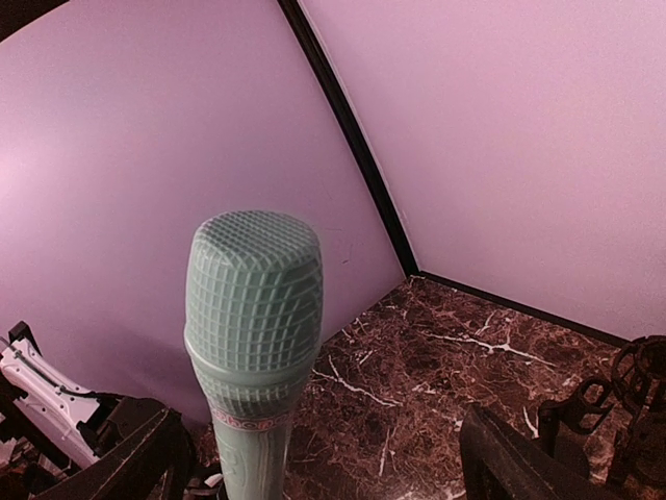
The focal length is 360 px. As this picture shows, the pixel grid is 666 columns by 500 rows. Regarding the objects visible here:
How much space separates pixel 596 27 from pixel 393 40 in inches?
13.69

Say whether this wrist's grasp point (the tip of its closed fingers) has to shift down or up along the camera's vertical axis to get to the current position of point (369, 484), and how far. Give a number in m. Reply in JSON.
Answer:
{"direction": "down", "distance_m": 0.284}

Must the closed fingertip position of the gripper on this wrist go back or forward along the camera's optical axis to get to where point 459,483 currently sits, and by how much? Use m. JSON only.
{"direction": "forward", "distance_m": 0.283}

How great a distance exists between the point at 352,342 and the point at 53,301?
0.637m

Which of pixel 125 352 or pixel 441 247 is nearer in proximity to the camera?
pixel 125 352

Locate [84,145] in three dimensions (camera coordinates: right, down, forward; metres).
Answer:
(-0.455, -0.201, 0.555)

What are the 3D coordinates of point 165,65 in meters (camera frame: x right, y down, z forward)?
(-0.313, -0.368, 0.596)

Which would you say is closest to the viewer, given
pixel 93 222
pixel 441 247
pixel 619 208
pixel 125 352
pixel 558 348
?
pixel 619 208

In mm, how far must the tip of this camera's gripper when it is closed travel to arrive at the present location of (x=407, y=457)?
453

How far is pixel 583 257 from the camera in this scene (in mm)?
442

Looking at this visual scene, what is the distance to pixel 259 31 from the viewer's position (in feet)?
2.185

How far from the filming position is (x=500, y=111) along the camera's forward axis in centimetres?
44.7

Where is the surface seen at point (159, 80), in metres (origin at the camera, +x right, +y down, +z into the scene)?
(-0.322, -0.334, 0.597)

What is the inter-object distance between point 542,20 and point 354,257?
0.654m

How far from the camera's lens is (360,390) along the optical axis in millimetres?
619

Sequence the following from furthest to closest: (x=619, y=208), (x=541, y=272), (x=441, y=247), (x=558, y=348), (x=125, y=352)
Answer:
(x=441, y=247)
(x=125, y=352)
(x=541, y=272)
(x=558, y=348)
(x=619, y=208)

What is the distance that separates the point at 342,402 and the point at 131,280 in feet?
1.544

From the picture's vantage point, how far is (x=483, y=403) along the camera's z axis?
1.541 feet

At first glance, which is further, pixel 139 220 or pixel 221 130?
pixel 221 130

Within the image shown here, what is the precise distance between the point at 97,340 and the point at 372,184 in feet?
2.319

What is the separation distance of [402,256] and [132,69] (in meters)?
0.762

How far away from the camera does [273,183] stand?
0.743 meters

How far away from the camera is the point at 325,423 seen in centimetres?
57.9

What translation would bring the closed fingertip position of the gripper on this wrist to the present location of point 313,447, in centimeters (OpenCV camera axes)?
(-1.7, 28.1, 44.9)

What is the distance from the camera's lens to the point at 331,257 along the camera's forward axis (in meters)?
0.835

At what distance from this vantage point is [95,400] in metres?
0.354
